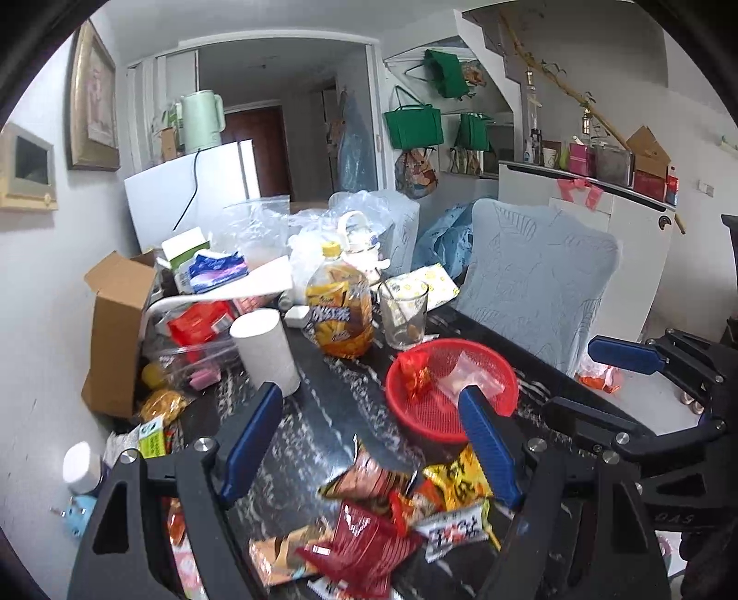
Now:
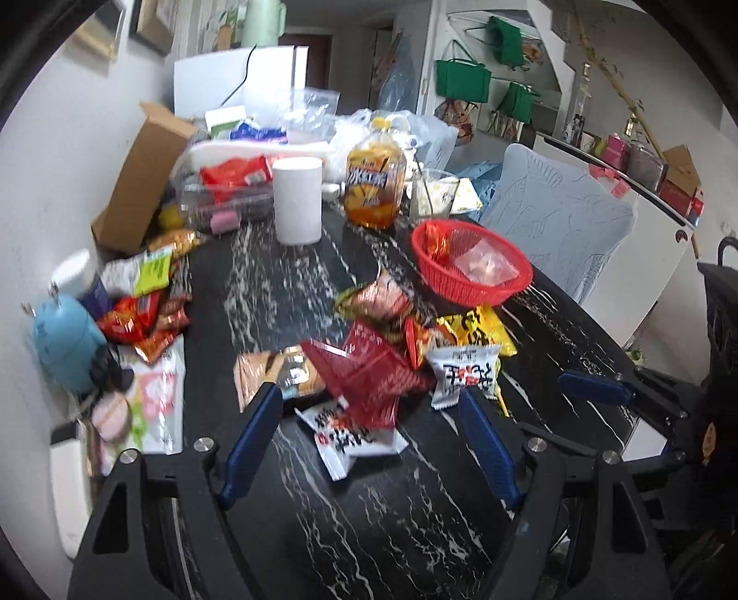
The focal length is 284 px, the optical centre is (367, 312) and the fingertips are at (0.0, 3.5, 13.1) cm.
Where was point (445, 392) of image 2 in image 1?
[435, 548]
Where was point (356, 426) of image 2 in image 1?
[359, 595]
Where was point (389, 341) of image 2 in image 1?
[378, 513]
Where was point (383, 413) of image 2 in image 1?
[378, 587]
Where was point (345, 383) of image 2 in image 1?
[341, 574]
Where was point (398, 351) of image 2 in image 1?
[387, 520]
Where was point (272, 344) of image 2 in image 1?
[275, 521]
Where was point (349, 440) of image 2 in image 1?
out of view
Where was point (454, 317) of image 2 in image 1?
[440, 468]
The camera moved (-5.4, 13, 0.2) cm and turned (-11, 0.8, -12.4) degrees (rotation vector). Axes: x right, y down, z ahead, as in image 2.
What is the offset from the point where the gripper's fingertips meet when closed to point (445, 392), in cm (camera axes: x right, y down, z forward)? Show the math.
In image 1: (435, 548)
Lens distortion: too large to triangulate
Depth by eye ≈ 24.6 cm
Right of the camera ≈ 7.1 cm
Down from the camera ≈ 7.3 cm
Offset = (right, down, depth) - fingertips = (7.1, 7.3, 24.6) - (0.0, 3.5, 13.1) = (7.1, 3.8, 11.5) cm
Between the fingers? no
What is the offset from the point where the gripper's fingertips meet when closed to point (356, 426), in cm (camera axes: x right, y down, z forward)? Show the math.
In image 1: (359, 595)
Lens distortion: too large to triangulate
Depth by eye ≈ 20.9 cm
Right of the camera ≈ -0.9 cm
Down from the camera ≈ 8.9 cm
Offset = (right, down, depth) - fingertips = (-0.9, 8.9, 20.9) - (0.0, 3.5, 13.1) = (-0.9, 5.4, 7.8) cm
Between the fingers? no
